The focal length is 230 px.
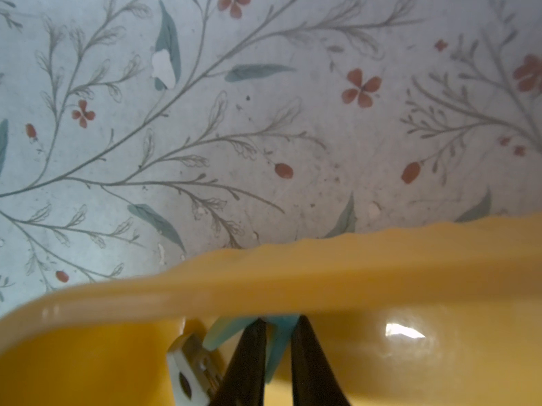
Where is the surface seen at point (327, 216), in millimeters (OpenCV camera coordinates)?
(24, 5, 96)

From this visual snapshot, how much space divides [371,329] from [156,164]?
0.118 m

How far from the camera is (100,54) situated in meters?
0.110

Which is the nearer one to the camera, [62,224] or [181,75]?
[181,75]

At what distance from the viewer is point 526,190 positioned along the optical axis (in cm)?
8.1

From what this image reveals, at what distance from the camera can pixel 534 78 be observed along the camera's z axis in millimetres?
77

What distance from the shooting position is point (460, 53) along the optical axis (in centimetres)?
8.1

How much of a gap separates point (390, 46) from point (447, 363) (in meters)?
0.119

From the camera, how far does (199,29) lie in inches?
3.90

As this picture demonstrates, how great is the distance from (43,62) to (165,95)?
0.070 meters

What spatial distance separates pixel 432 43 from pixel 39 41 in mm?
179

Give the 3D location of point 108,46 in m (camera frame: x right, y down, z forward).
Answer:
(-0.076, -0.068, 0.109)

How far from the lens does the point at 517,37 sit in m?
0.077

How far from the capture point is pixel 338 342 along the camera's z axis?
0.327 feet

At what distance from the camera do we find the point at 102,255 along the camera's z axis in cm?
12.0

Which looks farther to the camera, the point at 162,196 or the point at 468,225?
the point at 162,196
